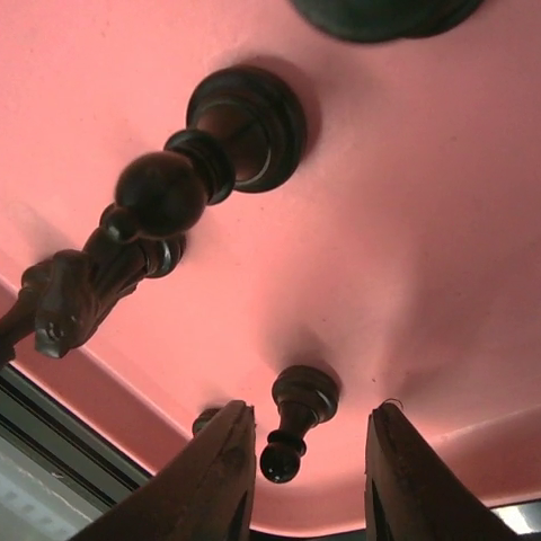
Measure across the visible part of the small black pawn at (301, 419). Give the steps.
True size ~ 2.4 cm
Edge pixels: (291, 481), (310, 366)
Size in pixels = sqrt((310 - 291)**2 + (481 - 366)**2) = 117 px
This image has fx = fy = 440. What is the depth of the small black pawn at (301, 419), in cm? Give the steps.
Depth = focal length * true size / size in pixels = 440 * 2.4 / 117 = 9.0 cm
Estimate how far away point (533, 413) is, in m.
0.087
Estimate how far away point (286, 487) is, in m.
0.129
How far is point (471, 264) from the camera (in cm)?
7.5
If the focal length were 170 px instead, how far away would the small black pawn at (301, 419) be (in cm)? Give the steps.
Depth = focal length * true size / size in pixels = 170 * 2.4 / 117 = 3.5 cm
